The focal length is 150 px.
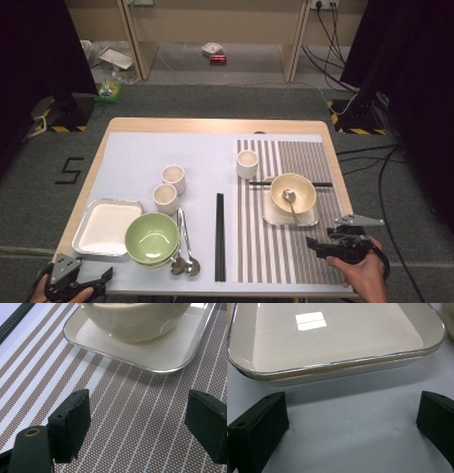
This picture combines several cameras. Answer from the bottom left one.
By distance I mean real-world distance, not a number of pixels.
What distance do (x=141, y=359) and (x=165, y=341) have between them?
0.036 meters

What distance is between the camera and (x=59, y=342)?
0.206m

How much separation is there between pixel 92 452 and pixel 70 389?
0.070 meters

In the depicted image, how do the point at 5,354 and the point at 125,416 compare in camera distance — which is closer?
the point at 125,416

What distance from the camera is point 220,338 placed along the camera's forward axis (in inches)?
6.16

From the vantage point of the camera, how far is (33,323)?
0.774 ft

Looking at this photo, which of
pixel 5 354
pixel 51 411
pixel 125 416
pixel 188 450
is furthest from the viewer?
pixel 5 354

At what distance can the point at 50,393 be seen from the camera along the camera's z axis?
17.4 cm

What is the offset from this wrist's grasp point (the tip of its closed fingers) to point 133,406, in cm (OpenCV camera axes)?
(0.3, 1.1, 3.5)

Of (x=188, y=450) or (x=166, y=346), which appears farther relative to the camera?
(x=166, y=346)

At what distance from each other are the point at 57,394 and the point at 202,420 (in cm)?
14.4

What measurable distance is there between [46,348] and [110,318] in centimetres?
12.2

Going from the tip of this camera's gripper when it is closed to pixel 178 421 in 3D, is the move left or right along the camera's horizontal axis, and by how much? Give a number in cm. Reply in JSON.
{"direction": "right", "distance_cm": 4.1}

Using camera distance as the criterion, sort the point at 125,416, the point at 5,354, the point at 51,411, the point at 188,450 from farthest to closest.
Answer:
the point at 5,354, the point at 51,411, the point at 125,416, the point at 188,450

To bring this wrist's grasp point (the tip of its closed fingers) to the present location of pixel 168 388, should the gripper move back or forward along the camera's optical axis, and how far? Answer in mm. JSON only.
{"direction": "forward", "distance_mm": 34}

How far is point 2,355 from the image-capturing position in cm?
22.1

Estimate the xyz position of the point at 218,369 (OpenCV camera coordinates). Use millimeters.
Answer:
(102, -18, 143)

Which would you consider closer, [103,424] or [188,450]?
[188,450]

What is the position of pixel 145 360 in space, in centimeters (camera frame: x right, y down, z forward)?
(3.5, -2.9, 16.2)

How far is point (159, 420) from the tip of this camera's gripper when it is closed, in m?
0.042

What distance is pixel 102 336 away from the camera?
19.0cm

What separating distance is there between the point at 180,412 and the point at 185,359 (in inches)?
2.12

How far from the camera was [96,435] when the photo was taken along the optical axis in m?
0.142

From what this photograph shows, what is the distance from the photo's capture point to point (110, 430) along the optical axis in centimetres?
14.1

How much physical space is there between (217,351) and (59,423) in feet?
0.539

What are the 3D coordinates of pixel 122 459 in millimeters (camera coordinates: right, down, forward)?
(8, 61, 129)

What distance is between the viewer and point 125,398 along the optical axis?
15.1cm
